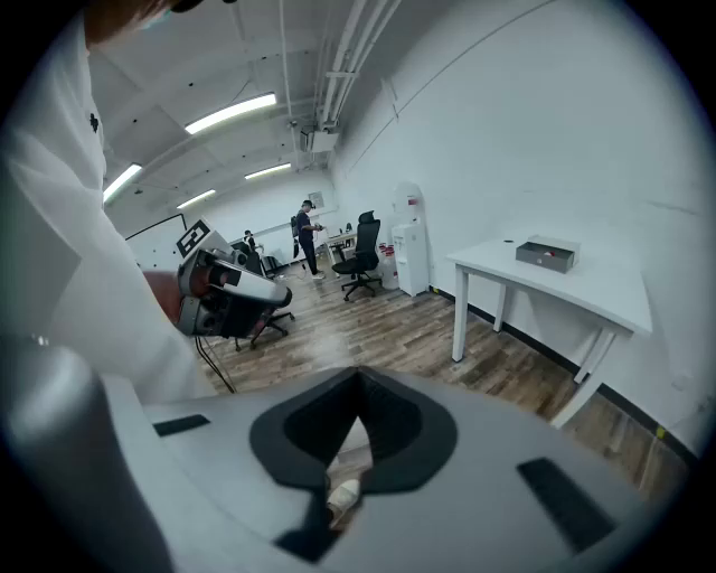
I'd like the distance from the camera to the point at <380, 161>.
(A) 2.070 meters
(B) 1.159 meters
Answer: A
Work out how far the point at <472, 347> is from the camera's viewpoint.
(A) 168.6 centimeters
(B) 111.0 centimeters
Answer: B
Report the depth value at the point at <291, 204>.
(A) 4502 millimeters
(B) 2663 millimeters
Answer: A
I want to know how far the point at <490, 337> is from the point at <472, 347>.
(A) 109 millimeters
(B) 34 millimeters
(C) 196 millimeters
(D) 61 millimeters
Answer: C
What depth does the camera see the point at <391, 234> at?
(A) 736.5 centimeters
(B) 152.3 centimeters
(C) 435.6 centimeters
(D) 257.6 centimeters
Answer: D
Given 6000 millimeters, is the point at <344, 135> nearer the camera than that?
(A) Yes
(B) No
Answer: A
